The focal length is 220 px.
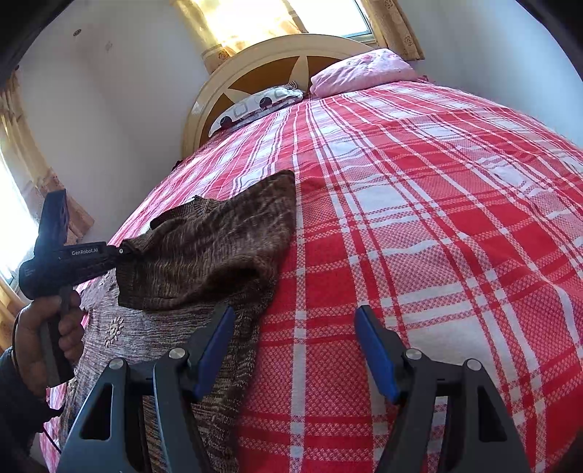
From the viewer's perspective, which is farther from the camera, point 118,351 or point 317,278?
point 118,351

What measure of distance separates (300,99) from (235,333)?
1.316 m

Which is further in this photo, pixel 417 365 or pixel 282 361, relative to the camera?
pixel 282 361

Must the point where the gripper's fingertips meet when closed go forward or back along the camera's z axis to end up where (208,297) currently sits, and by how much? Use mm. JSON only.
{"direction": "forward", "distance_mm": 46}

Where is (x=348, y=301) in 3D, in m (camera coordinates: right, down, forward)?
(0.033, 0.031, 0.130)

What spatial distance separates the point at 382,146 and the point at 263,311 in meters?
0.279

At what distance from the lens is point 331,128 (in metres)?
0.440

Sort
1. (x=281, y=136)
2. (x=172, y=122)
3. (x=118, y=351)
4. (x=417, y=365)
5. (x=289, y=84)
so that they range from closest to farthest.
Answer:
(x=417, y=365)
(x=118, y=351)
(x=281, y=136)
(x=289, y=84)
(x=172, y=122)

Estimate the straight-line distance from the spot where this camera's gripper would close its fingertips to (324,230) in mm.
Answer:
84

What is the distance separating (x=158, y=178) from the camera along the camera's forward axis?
6.117ft

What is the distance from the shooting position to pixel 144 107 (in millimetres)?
1354

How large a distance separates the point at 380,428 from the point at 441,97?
0.711 metres

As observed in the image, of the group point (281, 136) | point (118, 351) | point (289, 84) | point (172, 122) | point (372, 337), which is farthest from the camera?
point (172, 122)

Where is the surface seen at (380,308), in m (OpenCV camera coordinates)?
(0.049, 0.033, 0.117)

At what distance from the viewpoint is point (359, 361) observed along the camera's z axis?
100 millimetres

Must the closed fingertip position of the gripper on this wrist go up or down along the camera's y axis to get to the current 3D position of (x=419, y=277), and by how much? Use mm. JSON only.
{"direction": "up", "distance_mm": 20}

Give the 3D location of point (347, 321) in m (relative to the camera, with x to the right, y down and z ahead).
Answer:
(0.030, 0.040, 0.121)

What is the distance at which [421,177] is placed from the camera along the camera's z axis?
0.636ft

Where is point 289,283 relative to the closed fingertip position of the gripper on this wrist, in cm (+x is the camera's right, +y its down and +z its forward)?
(-0.5, -1.2, 3.0)

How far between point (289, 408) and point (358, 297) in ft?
0.247

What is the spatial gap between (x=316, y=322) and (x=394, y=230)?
0.089 meters

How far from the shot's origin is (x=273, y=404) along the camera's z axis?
9.8cm

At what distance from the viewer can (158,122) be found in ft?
4.849

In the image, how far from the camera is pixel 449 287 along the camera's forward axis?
4.11 inches

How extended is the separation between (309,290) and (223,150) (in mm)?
797

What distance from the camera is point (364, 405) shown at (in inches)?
3.21

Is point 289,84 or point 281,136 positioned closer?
point 281,136
